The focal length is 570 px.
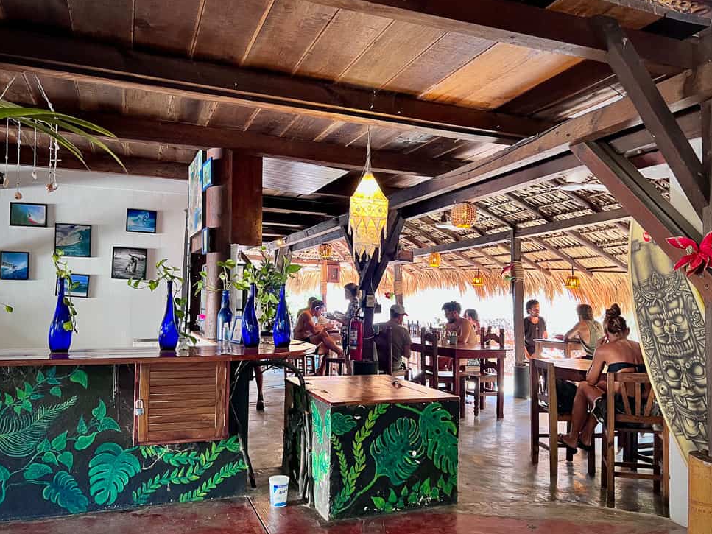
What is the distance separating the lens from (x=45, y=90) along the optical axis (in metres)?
3.68

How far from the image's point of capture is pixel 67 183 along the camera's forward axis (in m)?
5.82

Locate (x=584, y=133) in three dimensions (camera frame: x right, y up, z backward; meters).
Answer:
(1.28, 0.75, -3.18)

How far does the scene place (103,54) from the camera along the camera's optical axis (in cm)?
290

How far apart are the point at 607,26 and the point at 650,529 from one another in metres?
2.72

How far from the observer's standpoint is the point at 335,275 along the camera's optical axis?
1654 centimetres

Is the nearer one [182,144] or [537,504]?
[537,504]

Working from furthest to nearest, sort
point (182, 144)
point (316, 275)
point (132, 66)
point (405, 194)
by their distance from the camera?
1. point (316, 275)
2. point (405, 194)
3. point (182, 144)
4. point (132, 66)

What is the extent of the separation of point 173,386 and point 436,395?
1561 millimetres

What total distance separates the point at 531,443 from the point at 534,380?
525 mm

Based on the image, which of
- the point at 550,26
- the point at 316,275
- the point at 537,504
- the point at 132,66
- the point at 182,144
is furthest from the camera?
the point at 316,275

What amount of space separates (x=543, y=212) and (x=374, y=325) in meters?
3.55

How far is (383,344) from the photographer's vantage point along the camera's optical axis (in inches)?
255

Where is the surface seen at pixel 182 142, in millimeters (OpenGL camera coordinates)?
(-1325, 949, -4366)

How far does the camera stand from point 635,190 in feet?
9.13

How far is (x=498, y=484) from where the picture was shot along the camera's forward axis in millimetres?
4053

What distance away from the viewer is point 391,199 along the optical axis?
240 inches

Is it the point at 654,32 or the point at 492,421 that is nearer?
the point at 654,32

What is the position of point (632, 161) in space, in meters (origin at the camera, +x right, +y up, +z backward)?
(1.80, 0.69, -3.70)

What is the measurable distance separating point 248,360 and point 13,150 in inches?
144

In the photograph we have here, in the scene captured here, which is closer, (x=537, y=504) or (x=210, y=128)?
(x=537, y=504)

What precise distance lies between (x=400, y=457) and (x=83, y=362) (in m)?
1.83

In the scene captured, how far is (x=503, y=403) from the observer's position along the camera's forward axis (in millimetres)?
6779
